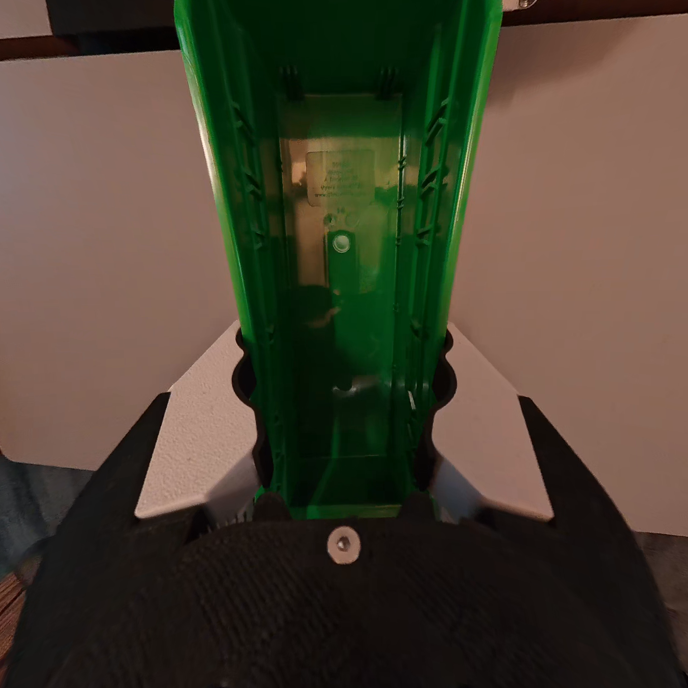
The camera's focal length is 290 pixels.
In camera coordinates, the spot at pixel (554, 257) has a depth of 32.9 centimeters.
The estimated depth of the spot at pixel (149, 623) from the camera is 4.1 centimeters.
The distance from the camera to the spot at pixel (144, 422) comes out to 7.7 centimeters.
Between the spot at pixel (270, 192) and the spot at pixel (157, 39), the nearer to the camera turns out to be the spot at pixel (270, 192).
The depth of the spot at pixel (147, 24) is 31.6 centimeters.
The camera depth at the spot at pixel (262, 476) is 7.5 centimeters.
